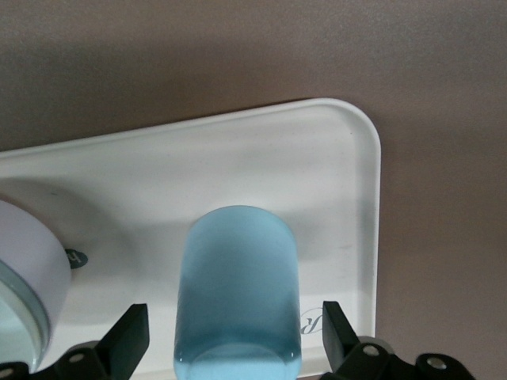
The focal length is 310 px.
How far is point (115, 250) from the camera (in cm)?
20.0
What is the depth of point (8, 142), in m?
0.167
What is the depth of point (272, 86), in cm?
16.0
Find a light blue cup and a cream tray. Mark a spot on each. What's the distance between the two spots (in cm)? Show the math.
Light blue cup: pixel (238, 293), depth: about 13.3 cm
Cream tray: pixel (333, 158), depth: about 17.8 cm
Offset in the image plane: about 8.2 cm
Depth offset = 17.8 - 13.3 = 4.5 cm
Distance = sqrt(offset in the image plane^2 + depth offset^2) = sqrt(8.2^2 + 4.5^2) = 9.4 cm
